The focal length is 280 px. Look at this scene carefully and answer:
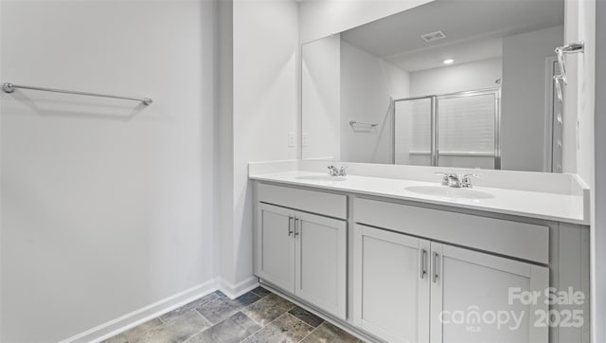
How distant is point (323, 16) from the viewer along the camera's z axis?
2.31m

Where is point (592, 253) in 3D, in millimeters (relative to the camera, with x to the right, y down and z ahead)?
(779, 220, 759)

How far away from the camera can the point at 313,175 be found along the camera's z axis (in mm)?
2229

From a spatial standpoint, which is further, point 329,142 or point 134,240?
point 329,142

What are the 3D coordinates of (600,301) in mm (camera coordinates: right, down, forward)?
(682, 298, 646)

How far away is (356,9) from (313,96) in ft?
2.36

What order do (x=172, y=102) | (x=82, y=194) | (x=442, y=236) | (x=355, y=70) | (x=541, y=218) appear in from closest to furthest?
(x=541, y=218)
(x=442, y=236)
(x=82, y=194)
(x=172, y=102)
(x=355, y=70)

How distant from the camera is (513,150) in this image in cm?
151

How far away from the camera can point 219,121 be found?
2.10m

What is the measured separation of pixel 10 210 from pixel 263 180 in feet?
4.24

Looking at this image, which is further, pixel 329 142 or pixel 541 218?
pixel 329 142

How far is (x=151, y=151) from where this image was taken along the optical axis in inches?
68.8

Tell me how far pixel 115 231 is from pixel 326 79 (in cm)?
185

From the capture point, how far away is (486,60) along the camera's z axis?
1.59 m

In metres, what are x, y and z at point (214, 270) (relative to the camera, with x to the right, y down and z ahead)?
(-0.66, 0.74, 2.11)

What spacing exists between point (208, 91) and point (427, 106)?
4.94 ft

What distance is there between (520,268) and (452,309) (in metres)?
0.32

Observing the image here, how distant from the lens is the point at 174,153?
1.86 m

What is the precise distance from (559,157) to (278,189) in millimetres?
1534

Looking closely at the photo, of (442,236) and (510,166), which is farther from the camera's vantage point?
(510,166)

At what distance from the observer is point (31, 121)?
1333mm

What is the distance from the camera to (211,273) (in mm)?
2098

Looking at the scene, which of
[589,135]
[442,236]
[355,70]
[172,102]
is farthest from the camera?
[355,70]
